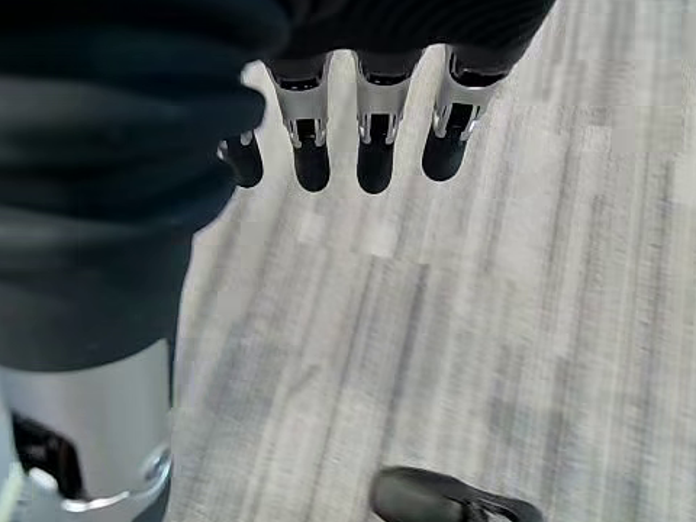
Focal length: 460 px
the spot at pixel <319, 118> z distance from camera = 15.9 cm
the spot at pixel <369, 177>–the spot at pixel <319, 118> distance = 4.3 cm
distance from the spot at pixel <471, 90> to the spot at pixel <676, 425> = 55.2 cm
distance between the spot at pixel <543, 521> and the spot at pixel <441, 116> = 50.0 cm
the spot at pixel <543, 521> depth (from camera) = 48.4 cm
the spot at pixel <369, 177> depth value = 19.6 cm
